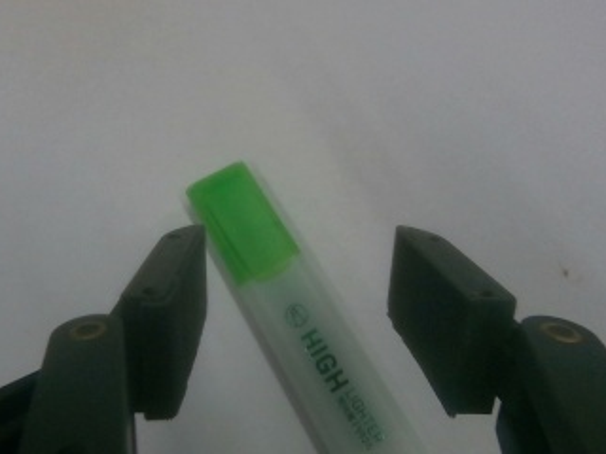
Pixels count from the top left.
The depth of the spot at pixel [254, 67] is 0.178 m.
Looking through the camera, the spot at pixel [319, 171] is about 0.169 m away.
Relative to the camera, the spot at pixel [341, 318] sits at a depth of 0.155 m.
